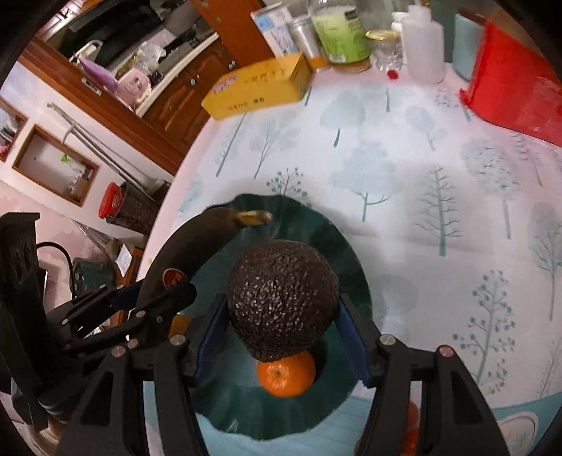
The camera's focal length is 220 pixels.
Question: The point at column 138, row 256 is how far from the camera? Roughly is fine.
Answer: 101 centimetres

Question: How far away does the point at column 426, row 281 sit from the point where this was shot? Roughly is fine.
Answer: 14 centimetres

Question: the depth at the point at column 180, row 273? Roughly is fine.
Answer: 15 centimetres

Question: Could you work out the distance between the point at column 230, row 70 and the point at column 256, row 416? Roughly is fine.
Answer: 178 centimetres

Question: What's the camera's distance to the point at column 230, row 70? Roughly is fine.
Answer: 117 centimetres

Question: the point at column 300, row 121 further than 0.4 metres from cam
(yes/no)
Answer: No

